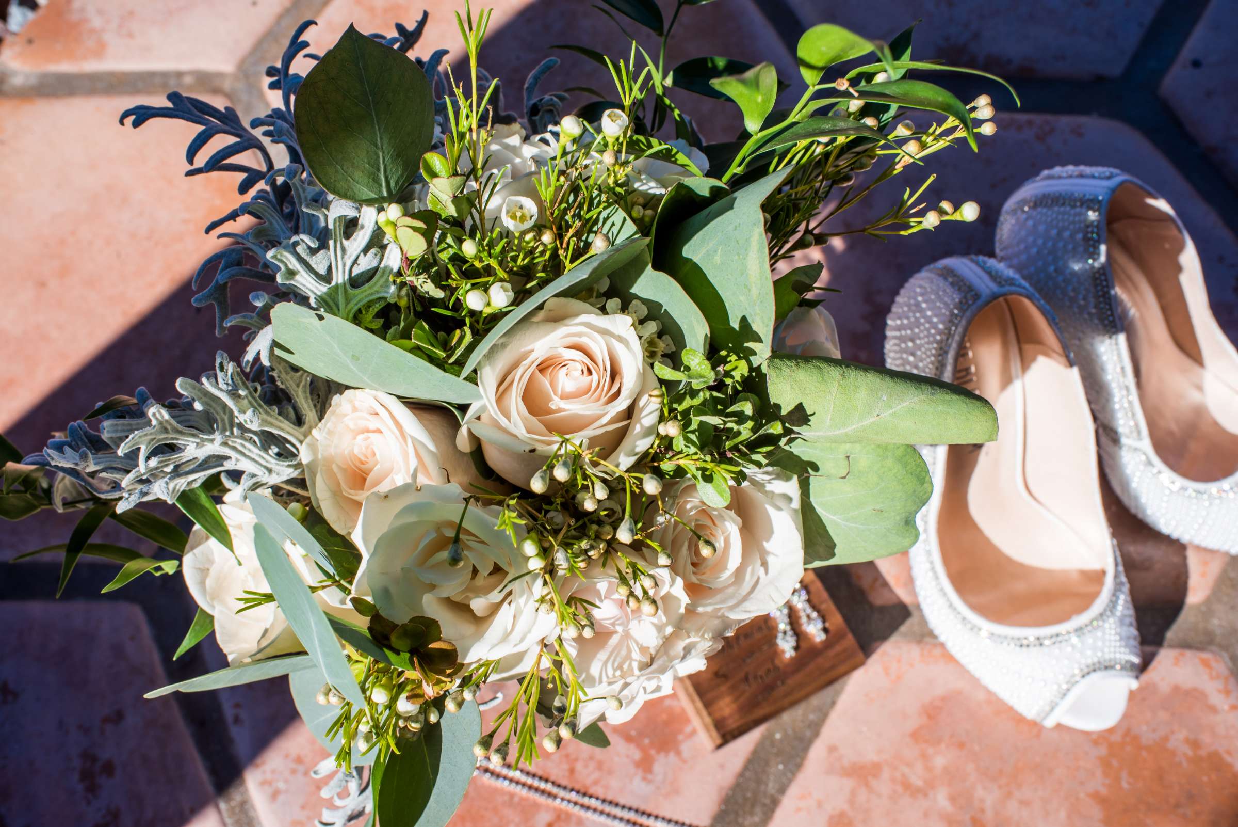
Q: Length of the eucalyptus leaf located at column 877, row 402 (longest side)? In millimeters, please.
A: 87
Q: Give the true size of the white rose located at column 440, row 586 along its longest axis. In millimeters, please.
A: 80
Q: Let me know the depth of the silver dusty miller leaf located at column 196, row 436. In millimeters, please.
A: 376
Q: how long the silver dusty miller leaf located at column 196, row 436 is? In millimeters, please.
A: 126
